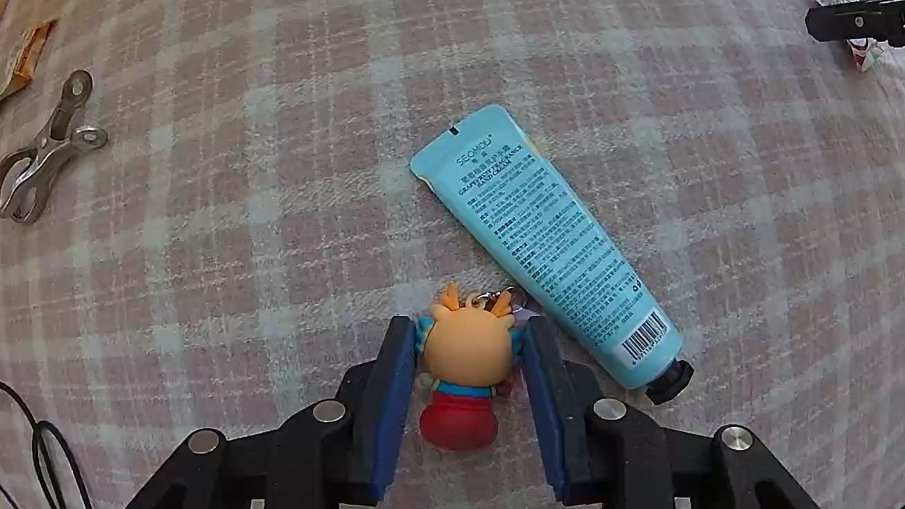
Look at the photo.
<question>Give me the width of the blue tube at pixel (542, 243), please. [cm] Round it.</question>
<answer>Roughly 3 centimetres</answer>
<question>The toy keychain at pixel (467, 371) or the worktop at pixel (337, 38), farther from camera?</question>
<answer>The worktop</answer>
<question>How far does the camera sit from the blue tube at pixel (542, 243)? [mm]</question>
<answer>Roughly 123 millimetres</answer>
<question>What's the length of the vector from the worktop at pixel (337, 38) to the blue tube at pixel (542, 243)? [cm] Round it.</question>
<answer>Roughly 10 centimetres</answer>
